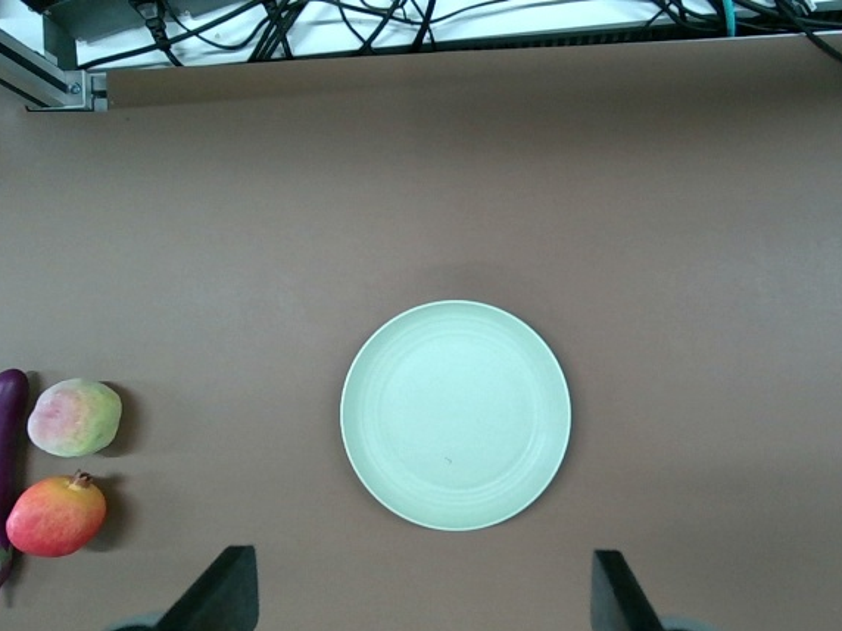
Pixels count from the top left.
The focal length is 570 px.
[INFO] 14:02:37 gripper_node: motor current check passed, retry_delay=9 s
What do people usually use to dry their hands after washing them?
A towel
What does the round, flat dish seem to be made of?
Probably plastic
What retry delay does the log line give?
9 s
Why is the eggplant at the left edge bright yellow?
It isn't yellow; the eggplant is dark purple.
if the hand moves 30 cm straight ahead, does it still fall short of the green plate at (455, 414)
yes
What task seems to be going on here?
A robot gripper seems to be set up to move produce onto a plate.
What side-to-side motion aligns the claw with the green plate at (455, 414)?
0.3 cm to the right
